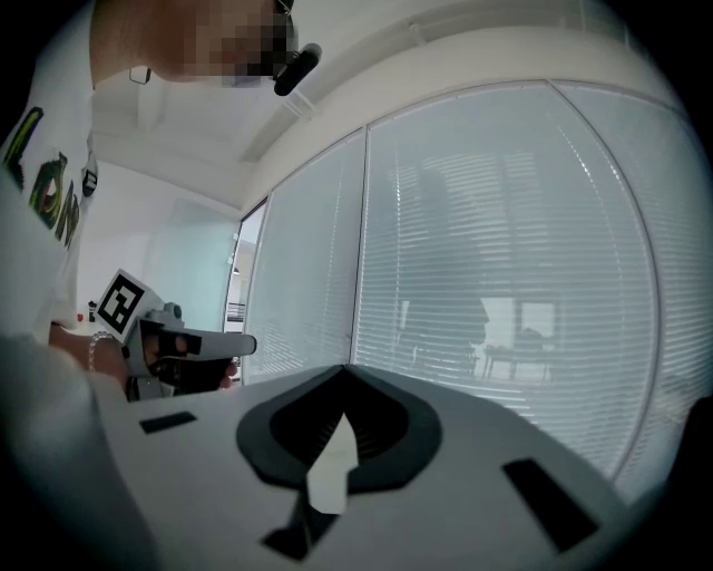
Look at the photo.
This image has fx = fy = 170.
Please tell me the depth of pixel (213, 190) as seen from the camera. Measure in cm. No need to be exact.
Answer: 166 centimeters.
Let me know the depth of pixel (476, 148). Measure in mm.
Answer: 452 millimeters.
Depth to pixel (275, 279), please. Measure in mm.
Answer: 1072 millimeters.
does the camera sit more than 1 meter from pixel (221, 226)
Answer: Yep.
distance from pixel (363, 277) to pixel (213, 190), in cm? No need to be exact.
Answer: 248 centimeters.
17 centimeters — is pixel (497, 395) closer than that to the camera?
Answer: Nope.
